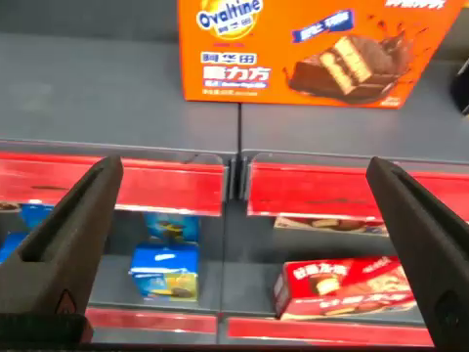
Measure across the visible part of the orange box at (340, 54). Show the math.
True size ~ 18.1 cm
Opposite edges: (181, 54), (432, 54)
Size in the image = 432 - 181 = 251 px
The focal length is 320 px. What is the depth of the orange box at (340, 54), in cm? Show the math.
Distance from the camera = focal length * true size / size in the image = 320 * 18.1 / 251 = 23.1 cm
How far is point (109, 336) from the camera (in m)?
0.566
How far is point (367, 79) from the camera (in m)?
0.246
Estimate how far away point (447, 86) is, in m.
0.289
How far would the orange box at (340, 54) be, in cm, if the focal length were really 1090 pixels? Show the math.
Distance from the camera = focal length * true size / size in the image = 1090 * 18.1 / 251 = 78.6 cm
